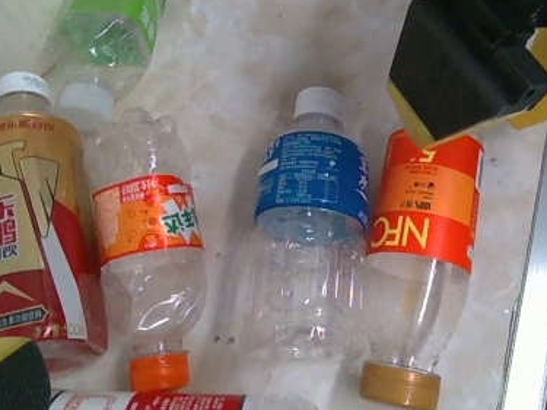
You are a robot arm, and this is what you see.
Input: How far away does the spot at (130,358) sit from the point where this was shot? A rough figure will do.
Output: 34 cm
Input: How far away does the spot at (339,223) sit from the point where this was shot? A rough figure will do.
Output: 31 cm
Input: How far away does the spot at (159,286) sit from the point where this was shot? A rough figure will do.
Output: 31 cm
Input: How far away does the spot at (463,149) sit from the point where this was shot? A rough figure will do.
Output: 31 cm
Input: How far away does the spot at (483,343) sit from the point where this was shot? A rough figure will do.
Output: 32 cm
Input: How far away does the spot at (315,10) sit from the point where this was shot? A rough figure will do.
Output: 43 cm
